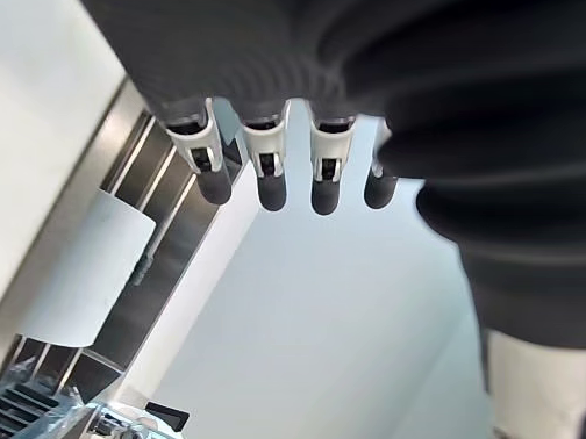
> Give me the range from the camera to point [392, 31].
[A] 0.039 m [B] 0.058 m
B
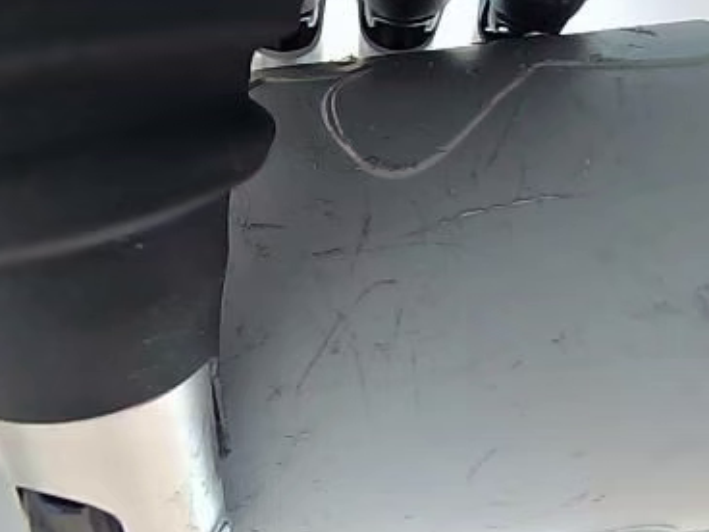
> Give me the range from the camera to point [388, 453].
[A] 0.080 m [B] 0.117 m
A
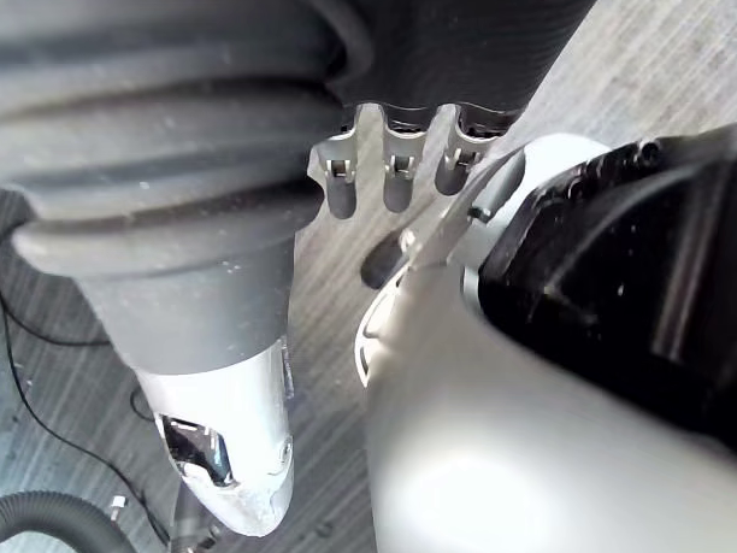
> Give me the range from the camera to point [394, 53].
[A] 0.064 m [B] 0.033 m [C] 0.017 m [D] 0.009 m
A
